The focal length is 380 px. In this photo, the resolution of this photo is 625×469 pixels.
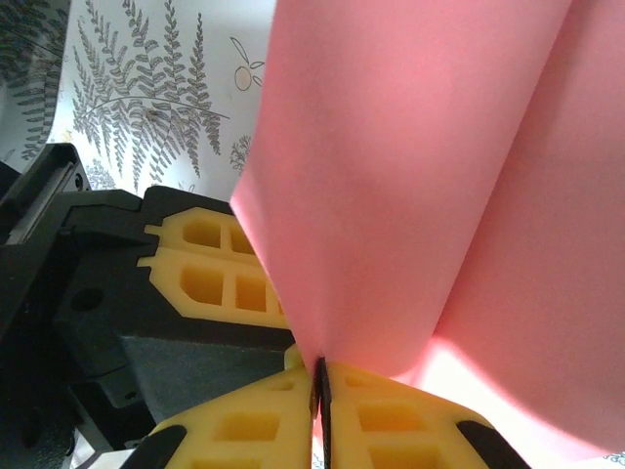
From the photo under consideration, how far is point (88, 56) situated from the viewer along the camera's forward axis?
0.202 metres

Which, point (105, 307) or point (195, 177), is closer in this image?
point (105, 307)

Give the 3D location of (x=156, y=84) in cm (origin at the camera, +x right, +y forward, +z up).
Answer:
(-6.9, 16.6, 6.5)

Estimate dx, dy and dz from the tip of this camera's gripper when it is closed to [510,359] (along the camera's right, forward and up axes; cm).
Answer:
(4.7, 0.1, 0.5)

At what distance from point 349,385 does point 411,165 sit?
48mm

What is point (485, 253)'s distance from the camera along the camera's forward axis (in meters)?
0.090

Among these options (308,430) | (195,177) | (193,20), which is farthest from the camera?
(195,177)

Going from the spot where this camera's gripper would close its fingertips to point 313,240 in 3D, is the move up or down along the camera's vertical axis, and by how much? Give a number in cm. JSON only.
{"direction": "up", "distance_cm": 3.4}

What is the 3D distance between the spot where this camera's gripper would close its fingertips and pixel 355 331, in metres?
0.015

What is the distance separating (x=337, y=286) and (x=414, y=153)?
34 mm

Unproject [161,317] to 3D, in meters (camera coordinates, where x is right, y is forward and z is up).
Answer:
(-0.031, 0.077, -0.017)

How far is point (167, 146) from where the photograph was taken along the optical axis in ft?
0.571

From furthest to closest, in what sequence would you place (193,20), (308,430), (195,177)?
(195,177) > (193,20) > (308,430)

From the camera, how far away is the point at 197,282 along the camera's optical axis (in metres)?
0.092

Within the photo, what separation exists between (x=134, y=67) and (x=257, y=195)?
0.465ft

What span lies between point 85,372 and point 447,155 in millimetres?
90

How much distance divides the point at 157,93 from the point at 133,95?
0.079 ft

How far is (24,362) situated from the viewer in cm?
6.8

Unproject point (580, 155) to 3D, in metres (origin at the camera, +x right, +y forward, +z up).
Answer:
(0.051, 0.073, 0.015)

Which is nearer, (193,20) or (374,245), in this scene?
(374,245)

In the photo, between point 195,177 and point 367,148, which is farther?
point 195,177

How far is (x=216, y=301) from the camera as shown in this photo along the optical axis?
0.093 m

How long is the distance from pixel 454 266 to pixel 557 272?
21 mm

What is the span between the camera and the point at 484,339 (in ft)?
0.319

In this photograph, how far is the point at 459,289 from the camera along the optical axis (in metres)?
0.097

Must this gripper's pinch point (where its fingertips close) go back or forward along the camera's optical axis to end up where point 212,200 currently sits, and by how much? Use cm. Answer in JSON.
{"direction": "forward", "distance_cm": 2.0}

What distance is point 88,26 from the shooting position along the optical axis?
0.193 metres
